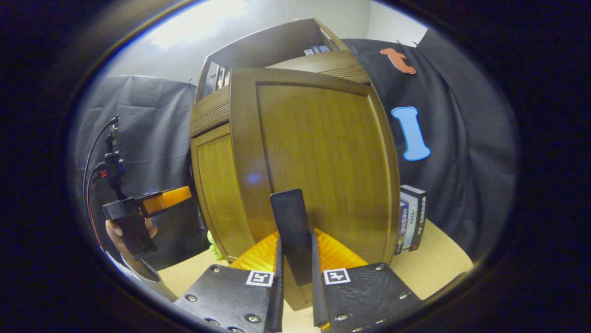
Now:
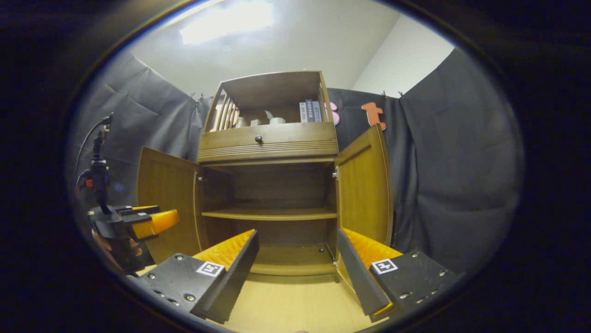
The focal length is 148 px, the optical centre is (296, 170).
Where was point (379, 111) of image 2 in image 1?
[401, 56]
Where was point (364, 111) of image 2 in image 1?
[385, 55]
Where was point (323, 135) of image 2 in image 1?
[339, 63]
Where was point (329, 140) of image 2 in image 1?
[350, 67]
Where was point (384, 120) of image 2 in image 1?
[411, 64]
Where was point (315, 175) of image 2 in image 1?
hidden
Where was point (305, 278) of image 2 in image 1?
hidden
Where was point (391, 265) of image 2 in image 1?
on the gripper
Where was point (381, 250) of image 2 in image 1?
on the gripper
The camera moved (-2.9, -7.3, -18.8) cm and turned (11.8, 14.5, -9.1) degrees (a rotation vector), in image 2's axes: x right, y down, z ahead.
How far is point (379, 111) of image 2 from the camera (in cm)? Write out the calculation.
Match in image 1: (401, 56)
Lens distortion: too large to triangulate
Depth by eye ≈ 98.4 cm
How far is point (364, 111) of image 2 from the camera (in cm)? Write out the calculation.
Match in image 1: (385, 55)
Lens distortion: too large to triangulate
Depth by eye ≈ 98.2 cm
